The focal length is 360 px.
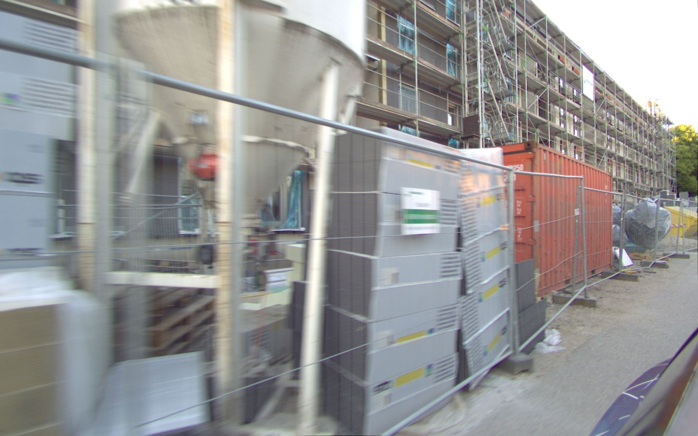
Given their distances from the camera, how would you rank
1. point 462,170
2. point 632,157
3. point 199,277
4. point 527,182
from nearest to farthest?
point 462,170
point 527,182
point 199,277
point 632,157

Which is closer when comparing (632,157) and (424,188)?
(424,188)

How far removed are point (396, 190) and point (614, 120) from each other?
41.3 meters

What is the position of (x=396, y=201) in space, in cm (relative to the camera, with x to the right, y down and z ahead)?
(36, -8, 248)

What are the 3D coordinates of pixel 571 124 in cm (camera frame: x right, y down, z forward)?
(1659, -627, 2633)

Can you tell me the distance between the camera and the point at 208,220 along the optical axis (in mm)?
8754

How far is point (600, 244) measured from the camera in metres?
8.79

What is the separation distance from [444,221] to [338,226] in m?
0.85

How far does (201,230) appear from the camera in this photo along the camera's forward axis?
8598 mm

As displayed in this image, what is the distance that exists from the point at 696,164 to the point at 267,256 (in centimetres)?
8250

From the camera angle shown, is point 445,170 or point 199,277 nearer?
point 445,170

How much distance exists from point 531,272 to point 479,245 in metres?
3.52

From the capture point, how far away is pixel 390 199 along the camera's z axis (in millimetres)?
2326

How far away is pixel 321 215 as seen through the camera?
267cm

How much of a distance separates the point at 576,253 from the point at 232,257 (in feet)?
23.1

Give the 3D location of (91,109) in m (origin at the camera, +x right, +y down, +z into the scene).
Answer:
(-2.07, -0.82, 2.95)

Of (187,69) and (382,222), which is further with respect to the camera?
(382,222)

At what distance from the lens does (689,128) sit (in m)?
64.5

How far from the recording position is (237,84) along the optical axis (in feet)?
4.32

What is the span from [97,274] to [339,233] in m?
3.35

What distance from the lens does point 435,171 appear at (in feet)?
8.92

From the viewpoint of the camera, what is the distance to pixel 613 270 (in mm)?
8410

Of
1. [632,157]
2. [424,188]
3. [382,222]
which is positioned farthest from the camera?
[632,157]
